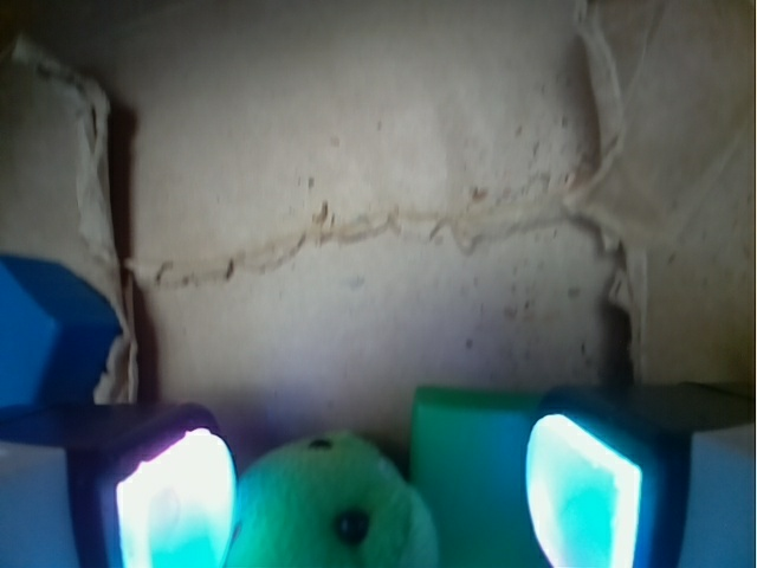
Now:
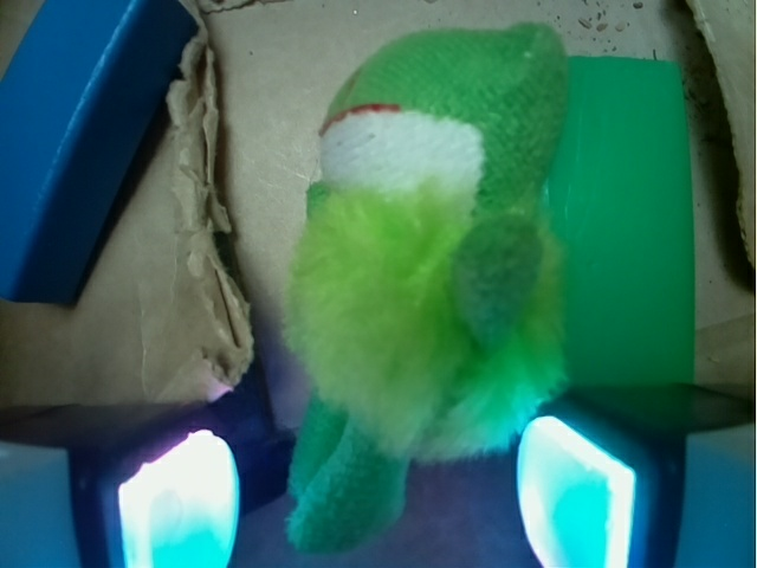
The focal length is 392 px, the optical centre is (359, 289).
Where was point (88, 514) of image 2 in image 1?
on the gripper
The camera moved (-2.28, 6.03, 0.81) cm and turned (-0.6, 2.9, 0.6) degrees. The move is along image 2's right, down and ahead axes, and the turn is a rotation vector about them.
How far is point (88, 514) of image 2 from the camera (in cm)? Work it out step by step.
Match in image 1: it moves with the camera, so can't triangulate
Estimated depth: about 4.2 cm
